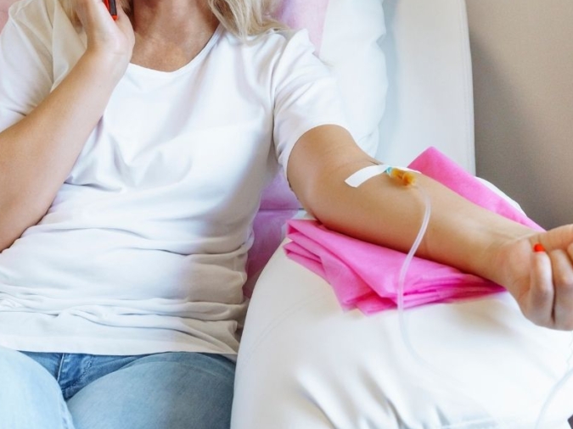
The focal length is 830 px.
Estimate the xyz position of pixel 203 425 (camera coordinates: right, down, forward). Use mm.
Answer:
(-94, 239, 945)

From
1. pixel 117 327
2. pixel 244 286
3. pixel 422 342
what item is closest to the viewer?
pixel 422 342

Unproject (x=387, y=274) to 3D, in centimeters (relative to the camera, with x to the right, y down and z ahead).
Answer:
(10, 6, 81)

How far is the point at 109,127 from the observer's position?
3.79 feet

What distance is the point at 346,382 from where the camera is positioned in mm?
743

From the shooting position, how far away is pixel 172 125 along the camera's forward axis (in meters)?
1.16

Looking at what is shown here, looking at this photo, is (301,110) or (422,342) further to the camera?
(301,110)

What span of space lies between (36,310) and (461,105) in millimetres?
753

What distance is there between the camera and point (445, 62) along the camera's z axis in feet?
4.57

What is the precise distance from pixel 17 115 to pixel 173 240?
0.94 ft

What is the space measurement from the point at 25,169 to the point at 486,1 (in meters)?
0.87

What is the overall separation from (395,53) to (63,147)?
60 centimetres

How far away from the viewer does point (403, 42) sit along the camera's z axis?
141cm

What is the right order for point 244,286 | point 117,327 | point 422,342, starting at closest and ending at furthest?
point 422,342
point 117,327
point 244,286

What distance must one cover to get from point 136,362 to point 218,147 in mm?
312

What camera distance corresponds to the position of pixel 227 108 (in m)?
1.17

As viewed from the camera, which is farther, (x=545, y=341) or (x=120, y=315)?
(x=120, y=315)

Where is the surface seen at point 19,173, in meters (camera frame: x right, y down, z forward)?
(-0.35, -0.05, 1.10)

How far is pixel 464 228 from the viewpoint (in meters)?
0.85

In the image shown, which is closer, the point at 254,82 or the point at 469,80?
the point at 254,82

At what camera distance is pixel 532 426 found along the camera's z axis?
0.75m

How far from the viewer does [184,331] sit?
3.56ft

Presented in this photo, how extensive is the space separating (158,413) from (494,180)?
88 centimetres
